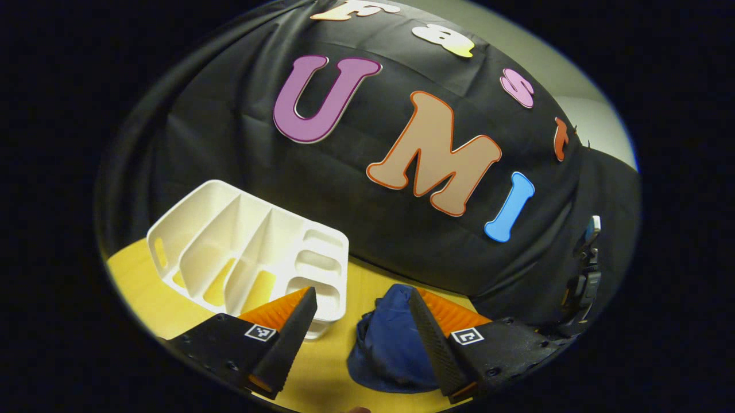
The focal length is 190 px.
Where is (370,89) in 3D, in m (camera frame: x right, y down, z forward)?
(0.009, -0.333, 0.357)

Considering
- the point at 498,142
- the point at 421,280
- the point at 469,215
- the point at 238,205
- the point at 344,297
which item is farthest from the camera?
the point at 421,280

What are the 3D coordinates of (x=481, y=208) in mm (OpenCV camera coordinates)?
(378, -4, 524)

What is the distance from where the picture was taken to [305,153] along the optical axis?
1.449 feet

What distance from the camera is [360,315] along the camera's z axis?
1.262 ft

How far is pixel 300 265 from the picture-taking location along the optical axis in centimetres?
27.8

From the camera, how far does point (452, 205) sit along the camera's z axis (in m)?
0.508

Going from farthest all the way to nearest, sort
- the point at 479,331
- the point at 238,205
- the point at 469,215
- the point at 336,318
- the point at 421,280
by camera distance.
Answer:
the point at 421,280, the point at 469,215, the point at 238,205, the point at 336,318, the point at 479,331

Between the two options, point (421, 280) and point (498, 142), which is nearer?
point (498, 142)

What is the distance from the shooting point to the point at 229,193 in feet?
1.085

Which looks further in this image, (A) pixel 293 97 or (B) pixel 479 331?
(A) pixel 293 97

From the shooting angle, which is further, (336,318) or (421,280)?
(421,280)

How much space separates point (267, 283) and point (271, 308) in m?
0.318

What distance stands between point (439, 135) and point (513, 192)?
374 mm

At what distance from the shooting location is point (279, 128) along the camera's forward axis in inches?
16.37

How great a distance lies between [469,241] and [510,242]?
0.231 m

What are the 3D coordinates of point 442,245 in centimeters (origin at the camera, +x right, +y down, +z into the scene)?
(25.5, 13.7, 57.6)

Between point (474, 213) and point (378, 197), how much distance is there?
0.328m

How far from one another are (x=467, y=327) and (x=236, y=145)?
26.11 inches

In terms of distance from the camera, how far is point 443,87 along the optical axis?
0.353 meters

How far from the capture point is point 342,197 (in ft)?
1.605

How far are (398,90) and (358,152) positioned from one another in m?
0.214

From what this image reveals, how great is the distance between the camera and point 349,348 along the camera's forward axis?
0.884 feet
